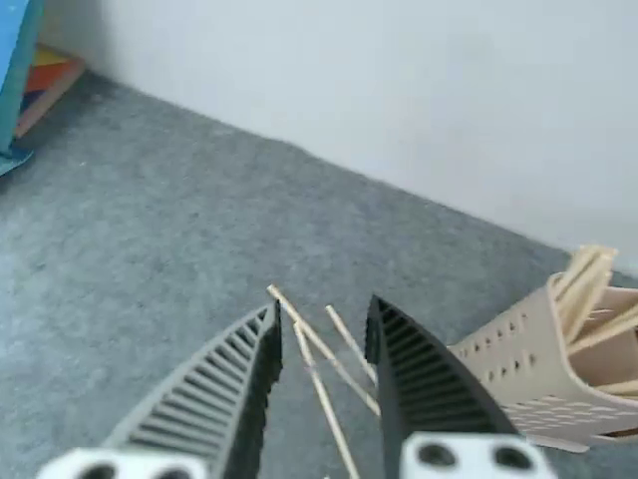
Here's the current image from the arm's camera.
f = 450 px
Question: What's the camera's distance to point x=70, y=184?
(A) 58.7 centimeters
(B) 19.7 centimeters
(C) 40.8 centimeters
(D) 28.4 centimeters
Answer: (C)

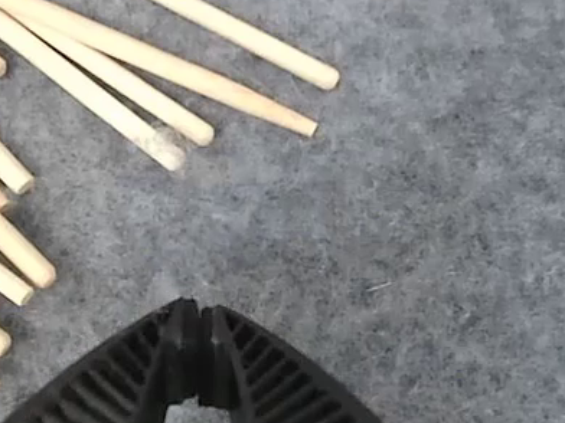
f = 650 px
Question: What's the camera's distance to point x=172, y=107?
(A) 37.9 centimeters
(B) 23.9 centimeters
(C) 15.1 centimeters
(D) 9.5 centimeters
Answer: (C)

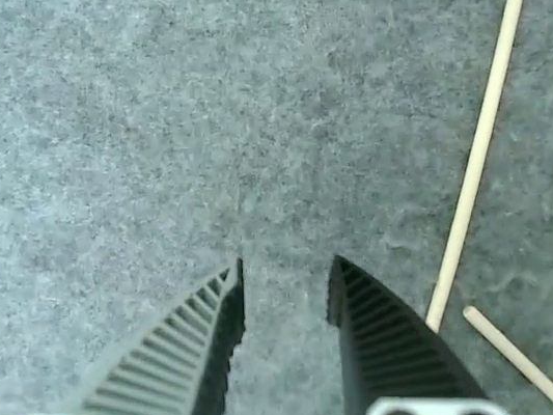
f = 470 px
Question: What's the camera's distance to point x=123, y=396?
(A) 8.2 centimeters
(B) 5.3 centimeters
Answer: (A)

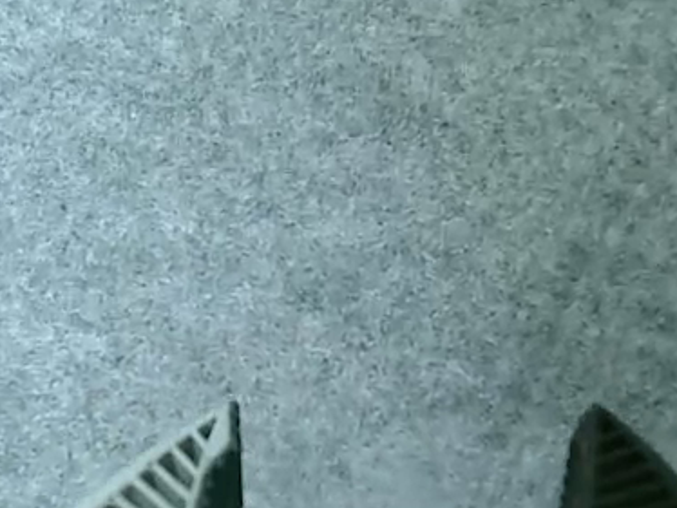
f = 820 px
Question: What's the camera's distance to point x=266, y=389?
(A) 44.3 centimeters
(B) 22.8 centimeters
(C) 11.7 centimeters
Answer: (B)

